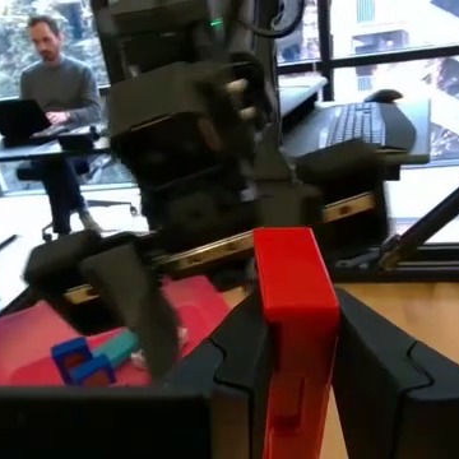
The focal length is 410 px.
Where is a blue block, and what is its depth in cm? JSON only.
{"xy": [70, 352], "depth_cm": 41.5}
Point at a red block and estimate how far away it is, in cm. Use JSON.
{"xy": [300, 304], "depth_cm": 8.5}
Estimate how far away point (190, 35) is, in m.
0.221
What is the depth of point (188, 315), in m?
0.542
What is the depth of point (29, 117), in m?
2.159
